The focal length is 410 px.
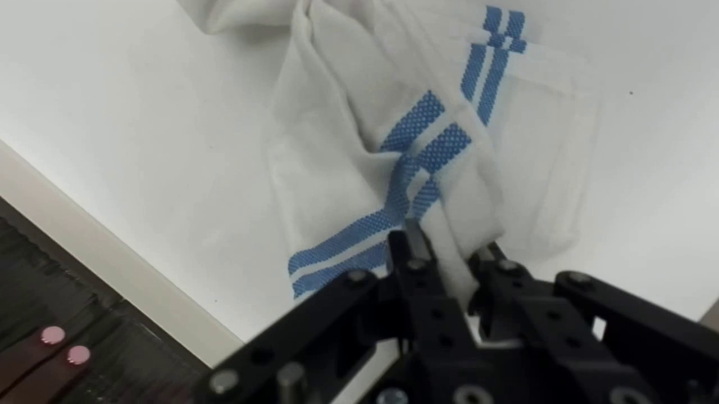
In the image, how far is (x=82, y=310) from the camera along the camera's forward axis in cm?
35.7

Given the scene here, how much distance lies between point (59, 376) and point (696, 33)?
0.489 m

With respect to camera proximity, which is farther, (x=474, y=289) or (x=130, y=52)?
(x=130, y=52)

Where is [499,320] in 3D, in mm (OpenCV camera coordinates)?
(43, 36, 127)

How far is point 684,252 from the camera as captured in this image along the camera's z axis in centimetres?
28.0

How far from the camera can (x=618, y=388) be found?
0.243 feet

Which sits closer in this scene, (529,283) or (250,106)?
(529,283)

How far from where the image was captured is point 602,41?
10.12 inches

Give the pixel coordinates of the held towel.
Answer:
[331, 174]

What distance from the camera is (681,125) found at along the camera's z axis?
0.853 feet

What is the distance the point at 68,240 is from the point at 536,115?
41.4 centimetres

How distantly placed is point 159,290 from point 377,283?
35.5 centimetres

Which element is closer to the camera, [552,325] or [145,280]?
[552,325]

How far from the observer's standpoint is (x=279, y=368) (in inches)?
3.36

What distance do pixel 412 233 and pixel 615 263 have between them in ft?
0.716

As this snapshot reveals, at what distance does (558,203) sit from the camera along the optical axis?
0.930 ft

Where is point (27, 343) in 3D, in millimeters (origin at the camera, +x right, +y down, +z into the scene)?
(-252, 106, 313)

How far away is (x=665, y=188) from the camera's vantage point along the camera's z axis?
0.272 m
